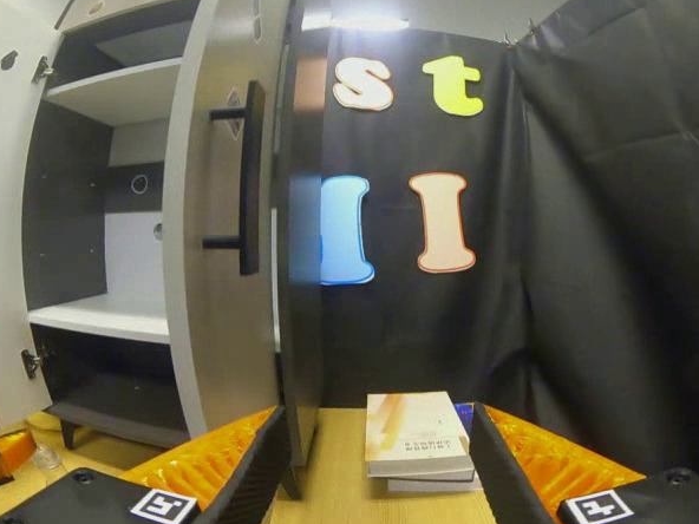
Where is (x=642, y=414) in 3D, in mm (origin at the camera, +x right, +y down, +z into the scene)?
(623, 387, 562)

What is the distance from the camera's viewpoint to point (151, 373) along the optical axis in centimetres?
78.3

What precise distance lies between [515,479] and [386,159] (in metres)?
1.041

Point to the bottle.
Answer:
(46, 458)

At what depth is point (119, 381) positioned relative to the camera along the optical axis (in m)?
0.715

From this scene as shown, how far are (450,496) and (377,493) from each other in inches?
5.11

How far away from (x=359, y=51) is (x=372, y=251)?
0.763 meters

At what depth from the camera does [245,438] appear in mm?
122

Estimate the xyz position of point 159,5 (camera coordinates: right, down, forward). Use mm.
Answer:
(-370, -534, 473)

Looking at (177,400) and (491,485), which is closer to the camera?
(491,485)

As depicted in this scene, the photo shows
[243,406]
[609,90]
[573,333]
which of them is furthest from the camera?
[573,333]

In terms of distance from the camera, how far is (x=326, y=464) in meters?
0.641

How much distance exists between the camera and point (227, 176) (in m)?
0.292

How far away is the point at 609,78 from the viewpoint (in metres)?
0.656

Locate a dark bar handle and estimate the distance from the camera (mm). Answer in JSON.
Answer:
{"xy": [248, 177], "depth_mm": 243}

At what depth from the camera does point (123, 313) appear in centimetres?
61.0

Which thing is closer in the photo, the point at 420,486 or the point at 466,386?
the point at 420,486

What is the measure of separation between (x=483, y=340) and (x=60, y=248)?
1154 millimetres

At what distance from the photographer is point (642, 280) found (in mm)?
621
